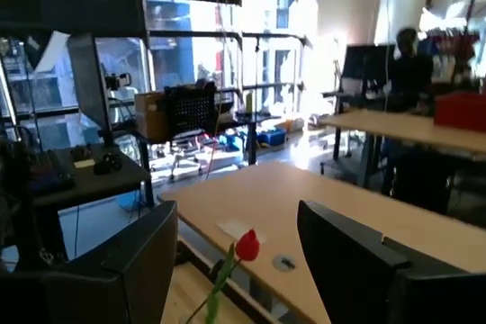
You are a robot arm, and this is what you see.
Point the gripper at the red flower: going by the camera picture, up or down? Down.
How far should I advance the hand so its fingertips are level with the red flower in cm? 27.9 cm.
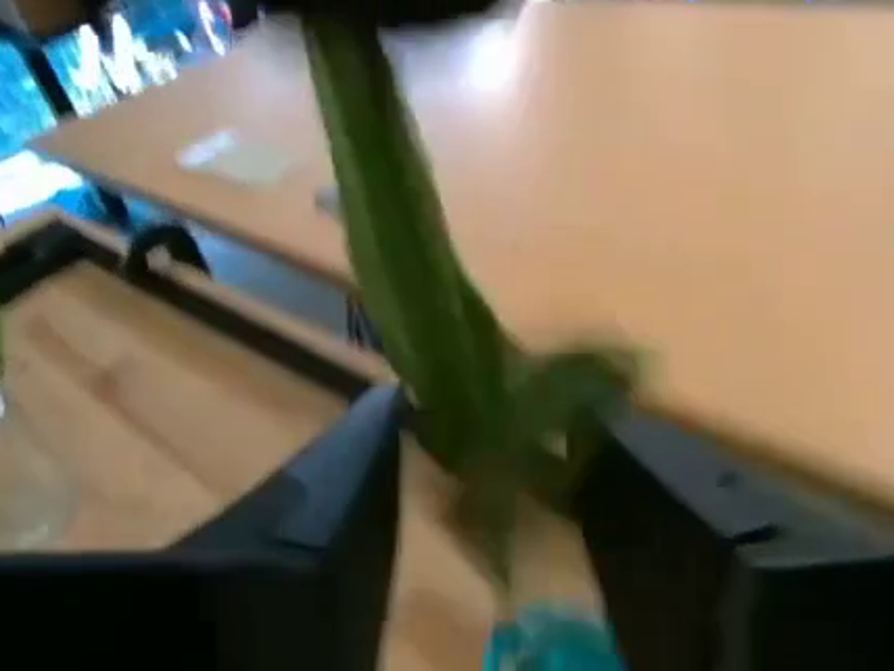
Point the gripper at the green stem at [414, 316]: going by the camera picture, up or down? Up.
